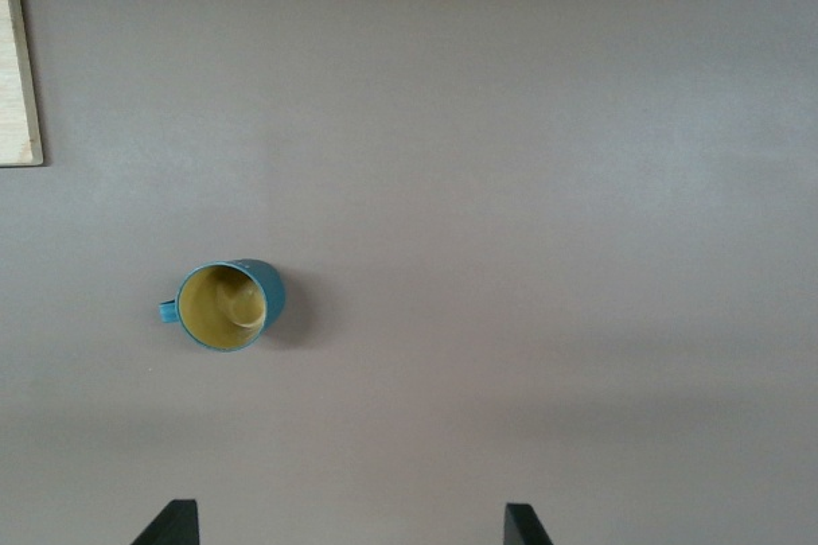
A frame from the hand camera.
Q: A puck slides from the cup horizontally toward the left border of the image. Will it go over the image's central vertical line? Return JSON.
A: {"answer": "no"}
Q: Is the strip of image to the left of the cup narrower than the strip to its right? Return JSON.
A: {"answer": "yes"}
